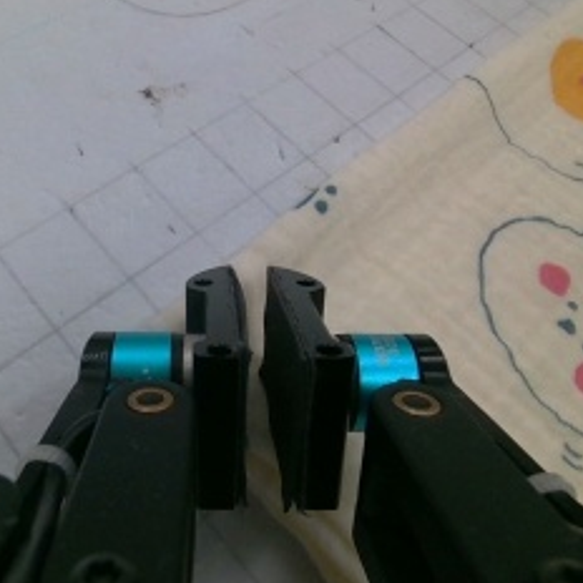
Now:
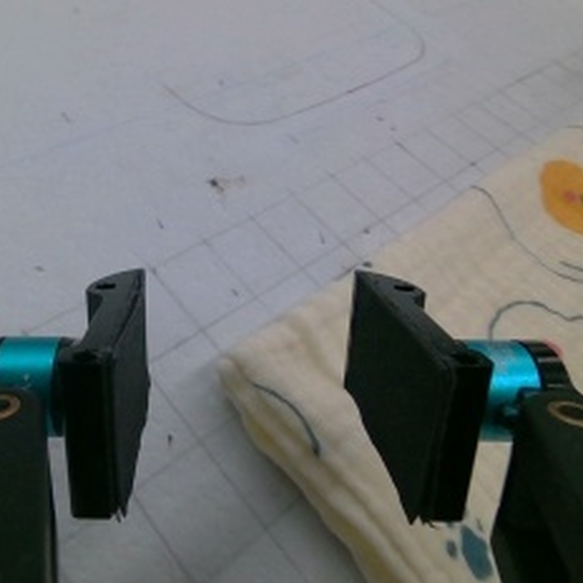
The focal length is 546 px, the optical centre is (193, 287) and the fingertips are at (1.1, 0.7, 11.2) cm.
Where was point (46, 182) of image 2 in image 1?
out of view
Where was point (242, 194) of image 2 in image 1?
[183, 105]
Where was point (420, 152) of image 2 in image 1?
[406, 35]
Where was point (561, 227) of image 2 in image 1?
[575, 120]
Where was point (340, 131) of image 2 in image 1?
[307, 16]
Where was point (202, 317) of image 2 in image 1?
[130, 263]
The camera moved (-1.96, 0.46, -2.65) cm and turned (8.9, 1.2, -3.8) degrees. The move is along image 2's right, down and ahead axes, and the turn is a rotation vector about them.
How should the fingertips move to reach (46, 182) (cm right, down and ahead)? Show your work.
Same point in image 1: out of view, so can't triangulate
Estimated depth ~ 16.9 cm
Right of the camera = (x - centre x) * depth / focal length = (46 - 193) * 16.9 / 546 = -4.5 cm
Down from the camera = (y - centre y) * depth / focal length = (182 - 287) * 16.9 / 546 = -3.2 cm
From the fingertips = (right, down, depth) - fingertips = (-4.5, -3.2, 16.9) - (1.1, 0.7, 11.2) = (-5.6, -3.9, 5.7) cm
Between the fingers? no
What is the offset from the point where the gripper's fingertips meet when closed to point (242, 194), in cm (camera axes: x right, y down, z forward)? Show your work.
Same point in image 1: (183, 105)
Lens distortion: small
Without the rotation = (183, 105) rotated by (-8.9, -1.2, 3.8) degrees = (181, 195)
Disparity in x = 181 - 242 = -61 px
Pixels from centre = 181 - 193 = -12 px
Depth = (focal length * move right - pixels from centre * move ahead) / disparity = (546 * (-1.96) - (-12) * (-2.65)) / (-61) = (-1070.16 - 31.8) / (-61) = -1101.96 / (-61) = 18.1 cm
Right of the camera = (x - centre x) * depth / focal length = (242 - 193) * 18.1 / 546 = 1.6 cm
Down from the camera = (y - centre y) * depth / focal length = (194 - 287) * 18.1 / 546 = -3.1 cm
From the fingertips = (right, down, depth) - fingertips = (1.6, -3.1, 18.1) - (1.1, 0.7, 11.2) = (0.5, -3.8, 6.9) cm
Between the fingers? no
